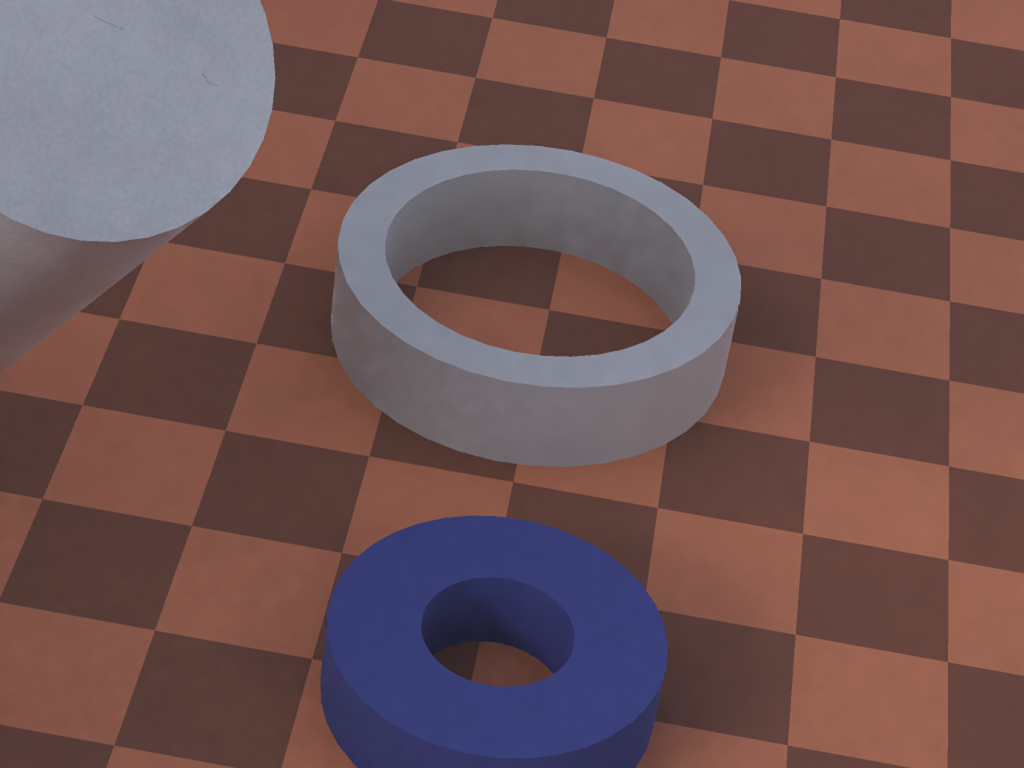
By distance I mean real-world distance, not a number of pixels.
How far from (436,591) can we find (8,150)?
0.526 ft

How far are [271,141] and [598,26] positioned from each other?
0.119 meters

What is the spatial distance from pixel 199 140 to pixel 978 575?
0.240 meters

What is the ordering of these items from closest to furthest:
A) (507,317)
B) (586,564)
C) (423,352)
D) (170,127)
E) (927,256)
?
(170,127), (586,564), (423,352), (507,317), (927,256)

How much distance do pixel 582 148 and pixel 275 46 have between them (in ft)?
0.310

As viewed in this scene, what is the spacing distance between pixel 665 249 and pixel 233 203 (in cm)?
11.4

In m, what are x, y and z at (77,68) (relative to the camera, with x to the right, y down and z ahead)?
(-0.072, -0.052, 0.430)

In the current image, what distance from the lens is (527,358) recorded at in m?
0.599

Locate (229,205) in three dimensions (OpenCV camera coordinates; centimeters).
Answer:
(-7.3, -4.6, 67.4)

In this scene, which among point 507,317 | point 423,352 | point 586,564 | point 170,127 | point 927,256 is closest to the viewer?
point 170,127

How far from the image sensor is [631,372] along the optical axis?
1.968 feet

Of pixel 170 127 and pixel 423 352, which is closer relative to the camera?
pixel 170 127

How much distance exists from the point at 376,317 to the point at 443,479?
0.041 meters

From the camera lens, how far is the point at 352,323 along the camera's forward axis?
2.020 feet

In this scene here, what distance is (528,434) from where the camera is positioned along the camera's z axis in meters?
0.601

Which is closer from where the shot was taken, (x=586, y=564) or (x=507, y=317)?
(x=586, y=564)

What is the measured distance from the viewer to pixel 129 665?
0.542m

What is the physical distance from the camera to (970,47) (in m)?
0.781

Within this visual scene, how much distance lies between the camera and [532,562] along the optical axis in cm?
55.3

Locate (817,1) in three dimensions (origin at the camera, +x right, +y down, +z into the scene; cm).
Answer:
(9.3, -11.7, 79.2)

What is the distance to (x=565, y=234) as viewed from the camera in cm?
67.1

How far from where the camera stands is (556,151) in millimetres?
668

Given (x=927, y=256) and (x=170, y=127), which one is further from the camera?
(x=927, y=256)
